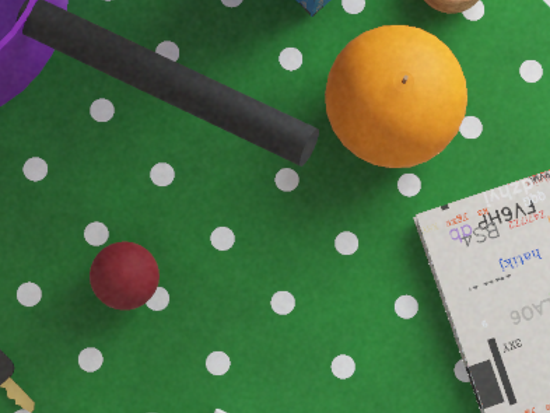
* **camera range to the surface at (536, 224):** 80.0 centimeters
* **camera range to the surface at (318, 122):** 82.0 centimeters
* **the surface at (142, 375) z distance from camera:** 79.6 centimeters
